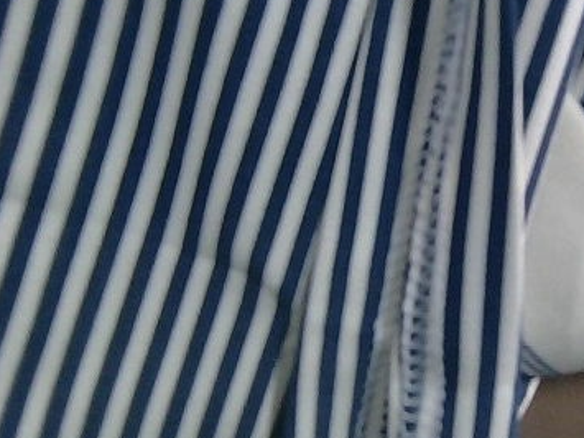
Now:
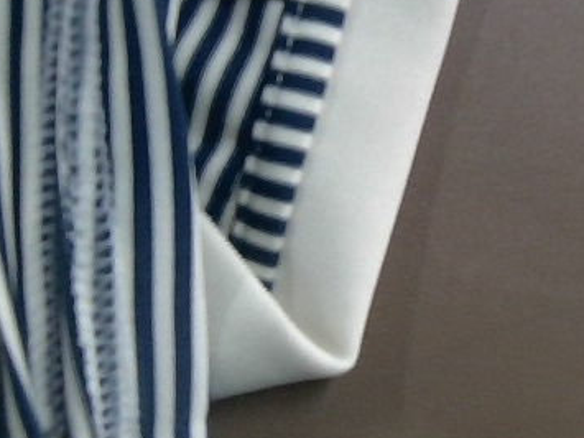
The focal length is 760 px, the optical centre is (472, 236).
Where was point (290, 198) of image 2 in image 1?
out of view
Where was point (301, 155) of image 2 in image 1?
out of view
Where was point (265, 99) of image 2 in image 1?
out of view
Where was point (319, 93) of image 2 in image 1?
out of view
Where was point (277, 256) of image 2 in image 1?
out of view
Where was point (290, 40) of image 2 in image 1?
out of view
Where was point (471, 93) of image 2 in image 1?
out of view
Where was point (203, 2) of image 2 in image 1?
out of view
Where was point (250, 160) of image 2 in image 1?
out of view
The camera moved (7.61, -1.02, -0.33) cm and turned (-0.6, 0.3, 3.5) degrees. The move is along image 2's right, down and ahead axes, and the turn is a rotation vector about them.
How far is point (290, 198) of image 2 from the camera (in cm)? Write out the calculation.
In image 1: out of view, so can't triangulate
Depth: about 14.2 cm
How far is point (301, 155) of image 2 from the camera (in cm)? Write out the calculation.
In image 1: out of view, so can't triangulate
Depth: about 14.2 cm
